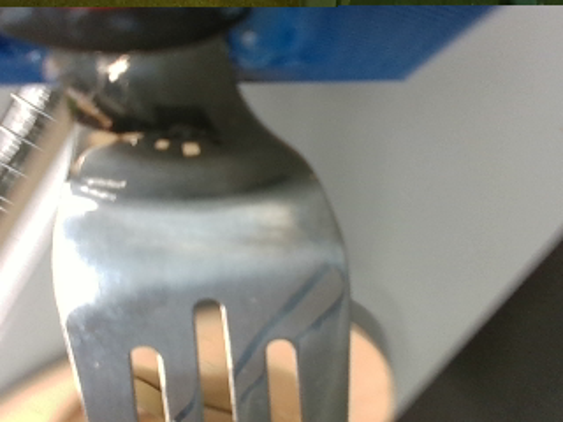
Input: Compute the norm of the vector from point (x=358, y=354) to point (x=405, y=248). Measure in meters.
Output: 0.046 m
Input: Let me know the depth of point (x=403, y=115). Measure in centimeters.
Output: 19.1 cm
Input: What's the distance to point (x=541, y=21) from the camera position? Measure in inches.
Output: 7.4 in
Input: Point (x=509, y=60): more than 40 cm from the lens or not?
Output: no
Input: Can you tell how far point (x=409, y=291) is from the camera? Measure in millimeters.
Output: 226 mm
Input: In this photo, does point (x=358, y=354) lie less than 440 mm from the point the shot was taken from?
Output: yes
